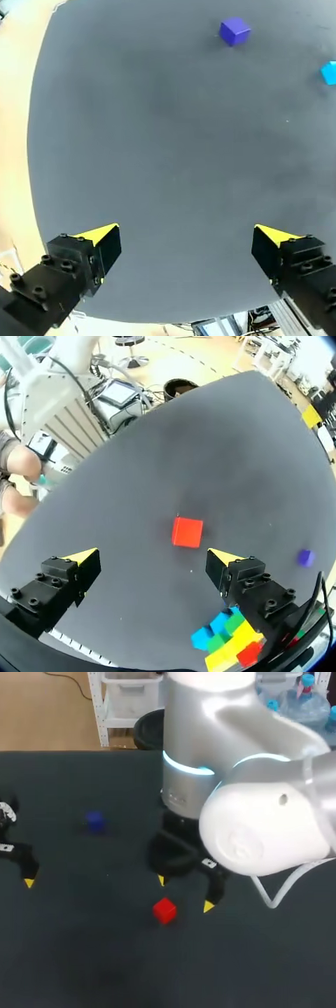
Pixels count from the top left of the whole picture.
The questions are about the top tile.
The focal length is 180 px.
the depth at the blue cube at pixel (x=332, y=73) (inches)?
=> 6.6
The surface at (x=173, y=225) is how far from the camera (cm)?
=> 21.5
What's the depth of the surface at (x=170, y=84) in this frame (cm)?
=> 21.9
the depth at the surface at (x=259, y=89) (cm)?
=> 20.4
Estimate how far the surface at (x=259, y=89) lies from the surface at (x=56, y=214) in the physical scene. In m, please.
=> 0.340
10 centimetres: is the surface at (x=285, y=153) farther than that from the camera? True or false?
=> True
